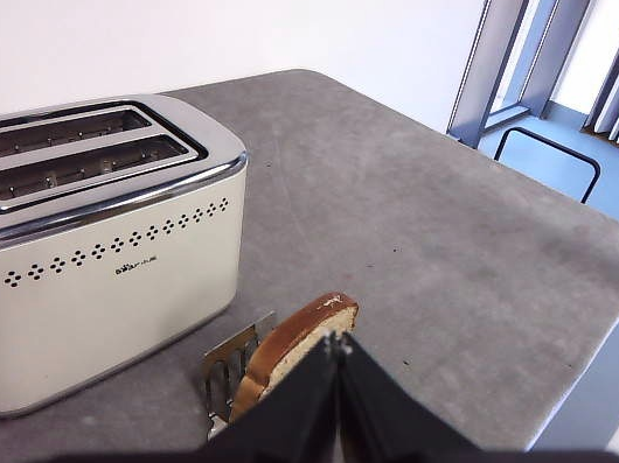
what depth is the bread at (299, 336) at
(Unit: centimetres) I'd estimate 34.0 centimetres.
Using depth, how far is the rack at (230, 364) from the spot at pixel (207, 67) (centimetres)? Just about 64.7 centimetres.
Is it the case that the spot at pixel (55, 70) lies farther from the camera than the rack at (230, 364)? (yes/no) Yes
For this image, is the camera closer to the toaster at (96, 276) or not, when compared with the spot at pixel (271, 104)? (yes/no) Yes
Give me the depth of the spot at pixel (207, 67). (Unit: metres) Roughly 0.965 metres.
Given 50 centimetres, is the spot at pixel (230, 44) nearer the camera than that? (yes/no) No
